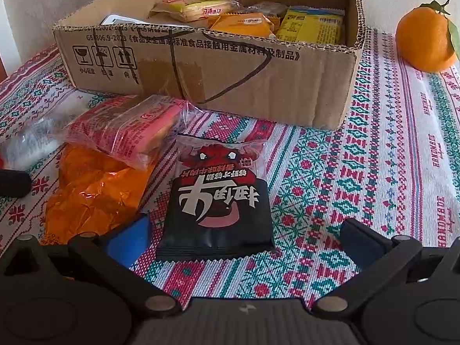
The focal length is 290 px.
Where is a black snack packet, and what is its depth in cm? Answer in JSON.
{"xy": [218, 215], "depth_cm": 14.2}
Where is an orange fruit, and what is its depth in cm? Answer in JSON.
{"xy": [424, 40], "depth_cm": 27.6}
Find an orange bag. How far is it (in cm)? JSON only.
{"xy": [99, 194], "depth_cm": 14.4}
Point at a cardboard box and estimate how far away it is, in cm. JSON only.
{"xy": [303, 85], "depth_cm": 17.7}
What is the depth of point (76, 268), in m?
0.074
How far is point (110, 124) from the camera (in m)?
0.162
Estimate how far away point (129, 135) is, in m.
0.157
